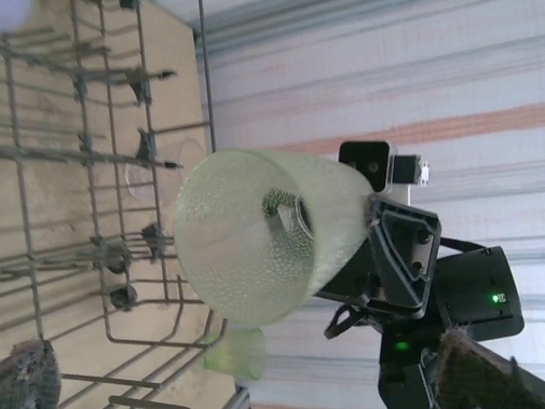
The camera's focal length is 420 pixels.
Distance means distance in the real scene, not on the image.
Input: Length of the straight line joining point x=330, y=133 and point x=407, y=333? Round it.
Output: Approximately 49 cm
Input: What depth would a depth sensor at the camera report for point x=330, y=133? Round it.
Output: Approximately 79 cm
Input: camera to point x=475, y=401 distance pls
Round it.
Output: Approximately 8 cm
